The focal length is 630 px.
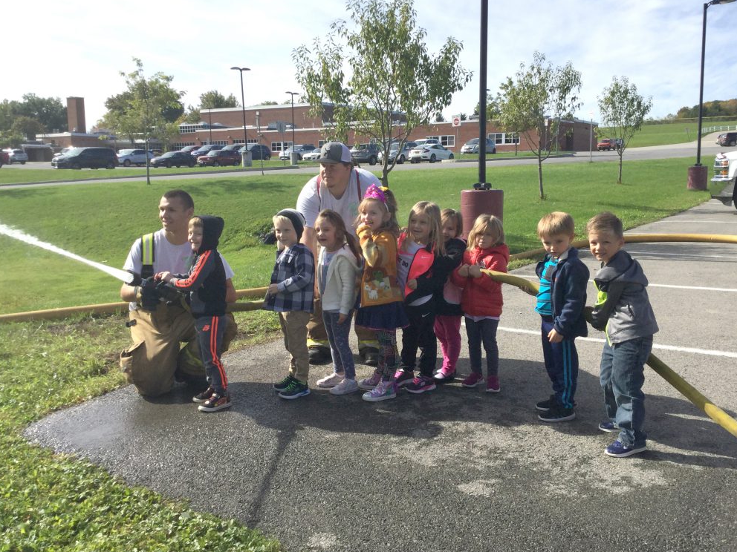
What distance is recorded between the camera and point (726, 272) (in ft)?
30.0

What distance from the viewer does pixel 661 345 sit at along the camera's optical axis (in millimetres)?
5799

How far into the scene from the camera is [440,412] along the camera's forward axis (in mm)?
4506

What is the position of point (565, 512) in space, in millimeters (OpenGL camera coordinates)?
(976, -1176, -3134)

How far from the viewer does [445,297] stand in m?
4.95

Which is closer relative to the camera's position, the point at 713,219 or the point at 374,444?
the point at 374,444

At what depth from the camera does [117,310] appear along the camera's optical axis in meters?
7.69

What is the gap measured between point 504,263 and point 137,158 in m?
47.8

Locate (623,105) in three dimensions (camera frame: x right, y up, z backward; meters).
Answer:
(9.04, 6.04, -22.37)

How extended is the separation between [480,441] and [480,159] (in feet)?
25.6

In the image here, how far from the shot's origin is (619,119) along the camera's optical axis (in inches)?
894

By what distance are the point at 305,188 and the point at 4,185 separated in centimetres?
2813

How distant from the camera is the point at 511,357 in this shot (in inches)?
224

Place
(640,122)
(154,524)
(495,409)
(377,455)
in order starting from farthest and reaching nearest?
1. (640,122)
2. (495,409)
3. (377,455)
4. (154,524)

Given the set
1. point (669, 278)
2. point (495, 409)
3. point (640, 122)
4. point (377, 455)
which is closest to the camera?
point (377, 455)

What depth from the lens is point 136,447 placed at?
403 centimetres

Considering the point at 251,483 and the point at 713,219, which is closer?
the point at 251,483

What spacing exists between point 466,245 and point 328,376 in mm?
1587

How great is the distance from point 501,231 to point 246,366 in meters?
2.53

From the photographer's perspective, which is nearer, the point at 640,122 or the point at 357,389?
the point at 357,389

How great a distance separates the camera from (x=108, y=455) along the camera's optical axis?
12.9ft

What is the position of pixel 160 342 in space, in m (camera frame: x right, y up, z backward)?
(-1.62, -0.52, -4.92)

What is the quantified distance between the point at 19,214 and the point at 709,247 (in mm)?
18950
